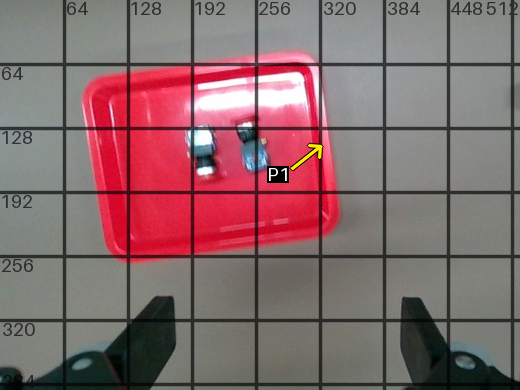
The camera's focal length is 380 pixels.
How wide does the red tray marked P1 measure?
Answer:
Around 33.4 centimeters
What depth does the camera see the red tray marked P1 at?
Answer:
Around 53.9 centimeters
